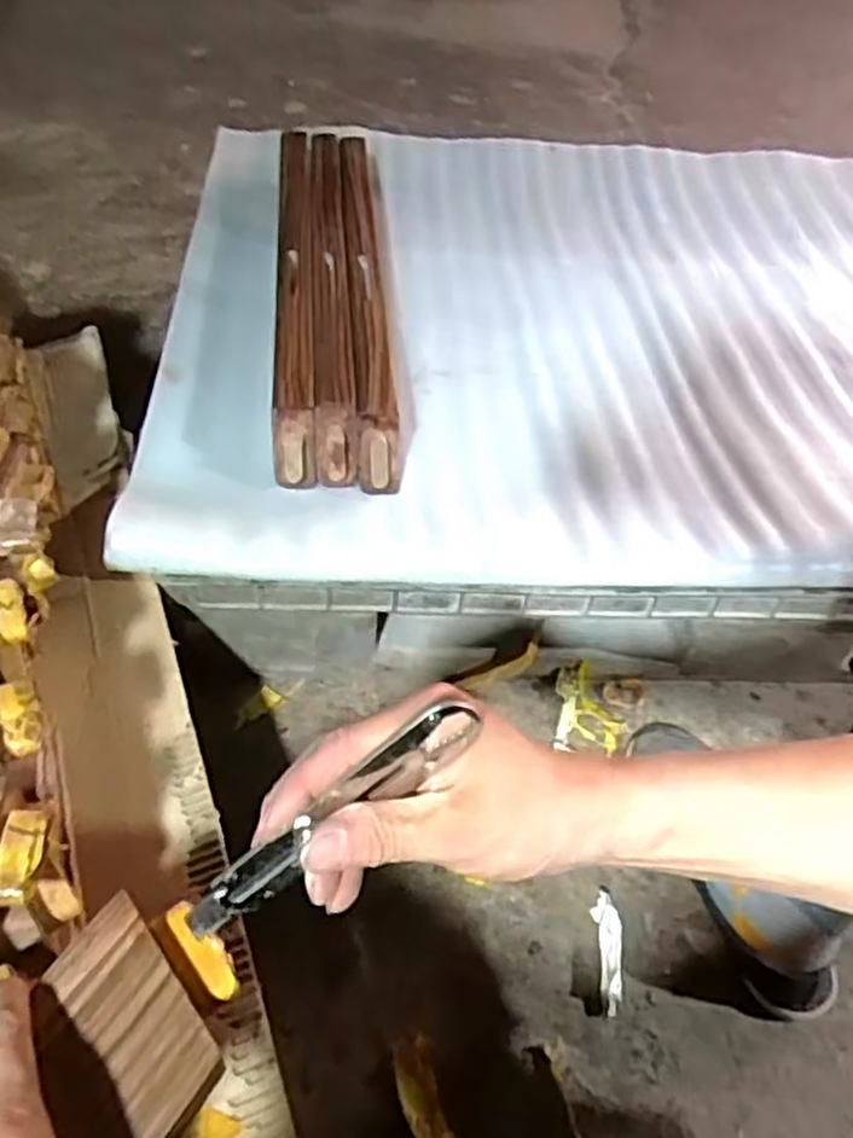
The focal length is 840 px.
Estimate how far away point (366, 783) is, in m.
0.328
